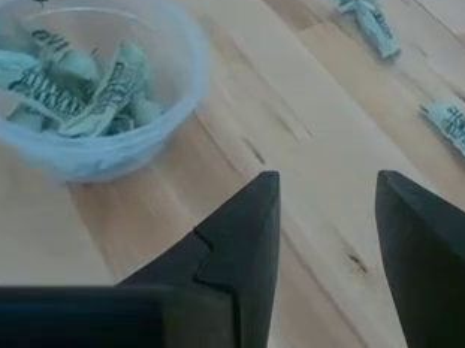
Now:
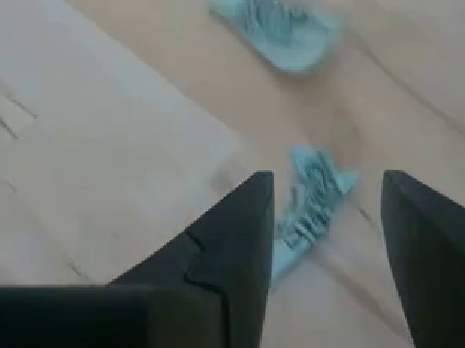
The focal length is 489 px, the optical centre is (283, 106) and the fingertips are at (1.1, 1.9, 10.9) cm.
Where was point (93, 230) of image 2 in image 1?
[341, 206]
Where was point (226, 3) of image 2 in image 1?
[436, 113]
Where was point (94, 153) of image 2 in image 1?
[349, 170]
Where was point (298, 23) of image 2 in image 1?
out of view
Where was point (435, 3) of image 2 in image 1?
out of view
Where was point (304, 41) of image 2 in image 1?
out of view
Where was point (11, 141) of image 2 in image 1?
[295, 142]
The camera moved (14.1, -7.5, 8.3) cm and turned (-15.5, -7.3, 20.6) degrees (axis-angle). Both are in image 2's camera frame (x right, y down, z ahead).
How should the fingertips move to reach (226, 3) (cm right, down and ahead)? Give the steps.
Same point in image 1: (436, 113)
Lens distortion: small
Corrected for the turn = (436, 113) rotated by (15.5, 7.3, -20.6) degrees = (483, -96)
Parallax in x = 483 − 226 = 257 px
Pixels from centre = 483 − 283 = 200 px
Depth = (focal length × move right − pixels from centre × move ahead) / parallax = (489 × 14.1 − 200 × 8.3) / 257 = (6894.9 − 1660) / 257 = 5234.9 / 257 = 20.4 cm
Right of the camera = (x − centre x) × depth / focal length = (226 − 283) × 20.4 / 489 = -2.4 cm
Down from the camera = (y − centre y) × depth / focal length = (3 − 106) × 20.4 / 489 = -4.3 cm
From the fingertips = (right, down, depth) − fingertips = (-2.4, -4.3, 20.4) − (1.1, 1.9, 10.9) = (-3.5, -6.2, 9.5) cm
Would the fingertips close on that exact spot? no
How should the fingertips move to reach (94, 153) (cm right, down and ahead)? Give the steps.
Same point in image 1: (349, 170)
Lens distortion: small
Corrected for the turn = (349, 170) rotated by (15.5, 7.3, -20.6) degrees = (409, 0)
Parallax in x = 409 − 94 = 315 px
Pixels from centre = 409 − 283 = 126 px
Depth = (focal length × move right − pixels from centre × move ahead) / parallax = (489 × 14.1 − 126 × 8.3) / 315 = (6894.9 − 1045.8) / 315 = 5849.1 / 315 = 18.6 cm
Right of the camera = (x − centre x) × depth / focal length = (94 − 283) × 18.6 / 489 = -7.2 cm
Down from the camera = (y − centre y) × depth / focal length = (153 − 106) × 18.6 / 489 = 1.8 cm
From the fingertips = (right, down, depth) − fingertips = (-7.2, 1.8, 18.6) − (1.1, 1.9, 10.9) = (-8.3, -0.1, 7.7) cm
Would the fingertips close on that exact spot? no
